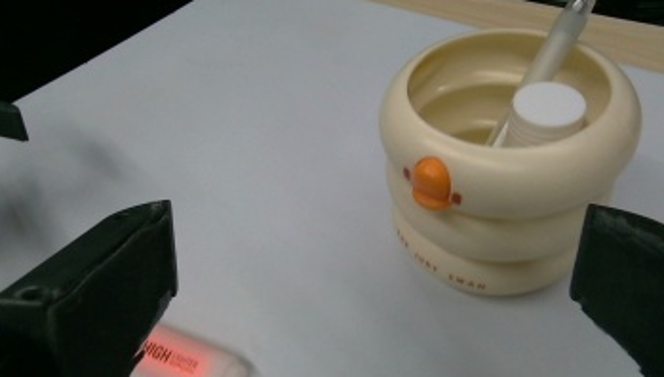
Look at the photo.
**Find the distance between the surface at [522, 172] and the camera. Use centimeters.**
about 14.5 centimeters

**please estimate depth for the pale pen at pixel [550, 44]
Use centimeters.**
about 17.5 centimeters

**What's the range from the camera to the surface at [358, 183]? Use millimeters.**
about 279 millimeters

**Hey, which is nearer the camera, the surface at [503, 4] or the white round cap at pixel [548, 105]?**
the white round cap at pixel [548, 105]

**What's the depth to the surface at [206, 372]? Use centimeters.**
about 20.1 centimeters

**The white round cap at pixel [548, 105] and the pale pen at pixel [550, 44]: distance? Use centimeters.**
about 3.6 centimeters

